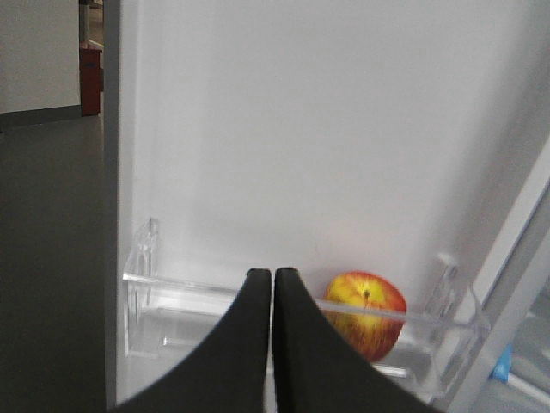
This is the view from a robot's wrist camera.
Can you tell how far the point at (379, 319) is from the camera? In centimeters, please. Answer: ~33.8 cm
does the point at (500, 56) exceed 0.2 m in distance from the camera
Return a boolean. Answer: true
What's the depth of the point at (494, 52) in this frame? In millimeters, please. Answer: ~315 mm
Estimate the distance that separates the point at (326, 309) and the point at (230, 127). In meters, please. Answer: ~0.164 m
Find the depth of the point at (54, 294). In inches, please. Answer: ~71.3 in
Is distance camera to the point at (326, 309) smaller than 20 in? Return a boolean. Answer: true
